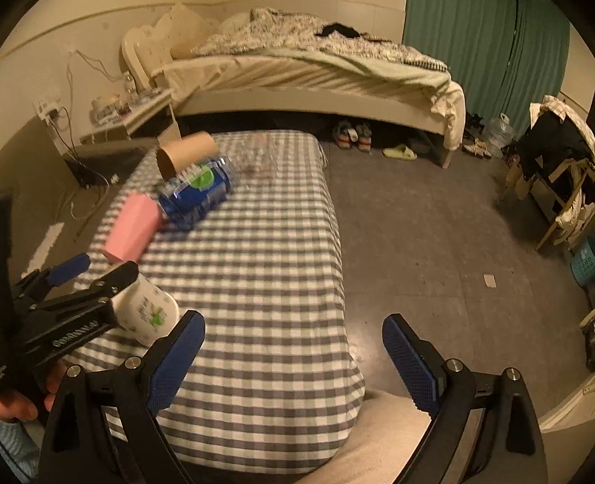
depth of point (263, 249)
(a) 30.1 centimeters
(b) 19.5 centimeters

a

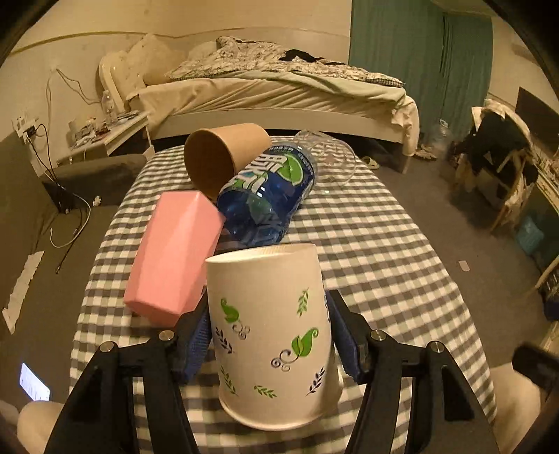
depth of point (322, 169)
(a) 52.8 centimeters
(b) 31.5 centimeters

b

